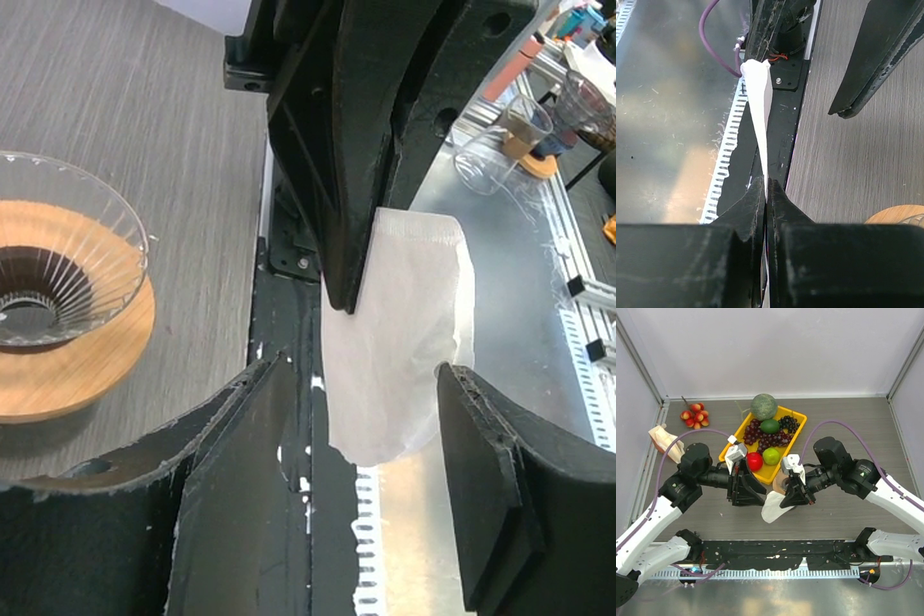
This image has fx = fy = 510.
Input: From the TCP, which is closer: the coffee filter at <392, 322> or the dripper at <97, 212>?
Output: the coffee filter
